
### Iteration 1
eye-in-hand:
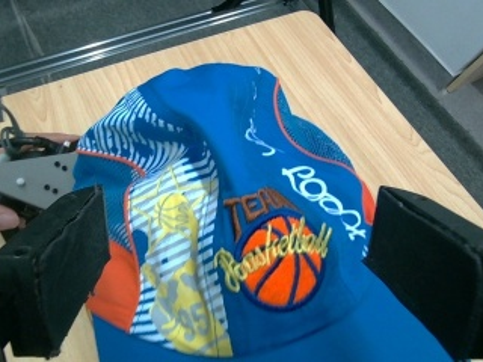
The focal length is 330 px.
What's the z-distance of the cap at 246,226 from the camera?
11.0 centimeters
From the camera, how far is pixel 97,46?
127.3 centimeters

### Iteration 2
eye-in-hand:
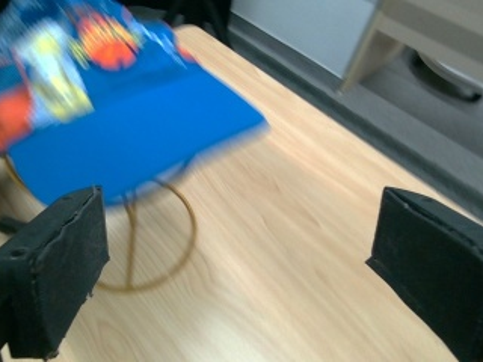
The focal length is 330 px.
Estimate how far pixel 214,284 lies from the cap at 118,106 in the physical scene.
25.8 centimeters
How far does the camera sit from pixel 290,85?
165.6 centimeters
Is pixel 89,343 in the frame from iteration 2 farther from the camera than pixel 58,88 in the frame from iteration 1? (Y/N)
N
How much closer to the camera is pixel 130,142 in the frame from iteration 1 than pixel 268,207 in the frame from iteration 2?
30.6 centimeters
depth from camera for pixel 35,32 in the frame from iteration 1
124.2 centimeters
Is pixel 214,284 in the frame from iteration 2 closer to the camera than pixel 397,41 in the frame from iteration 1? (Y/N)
Y
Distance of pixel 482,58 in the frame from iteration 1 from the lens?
126.6 centimeters
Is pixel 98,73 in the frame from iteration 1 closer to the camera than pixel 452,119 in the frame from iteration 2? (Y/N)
Y
